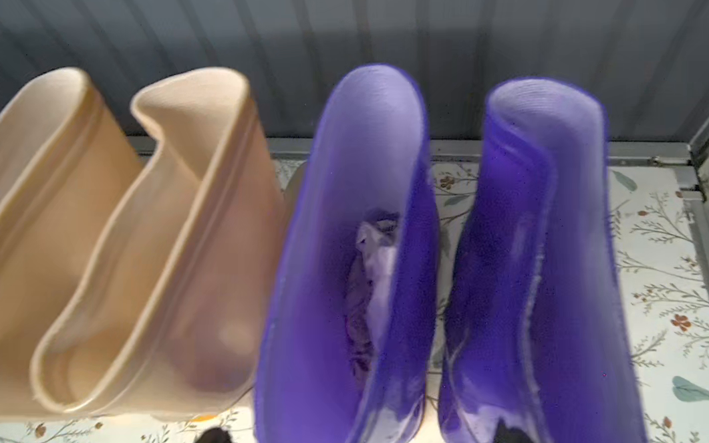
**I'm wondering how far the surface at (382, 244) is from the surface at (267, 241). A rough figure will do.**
Close to 7 cm.

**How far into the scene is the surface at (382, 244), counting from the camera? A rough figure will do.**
About 27 cm.

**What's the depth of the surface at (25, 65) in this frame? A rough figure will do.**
Maybe 53 cm.

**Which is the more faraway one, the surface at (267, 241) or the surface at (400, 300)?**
The surface at (267, 241) is more distant.

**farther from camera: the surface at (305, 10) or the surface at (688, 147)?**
the surface at (688, 147)

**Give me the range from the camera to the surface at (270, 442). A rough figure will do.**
Around 15 cm.

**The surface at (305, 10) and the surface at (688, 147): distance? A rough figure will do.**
44 cm or so.

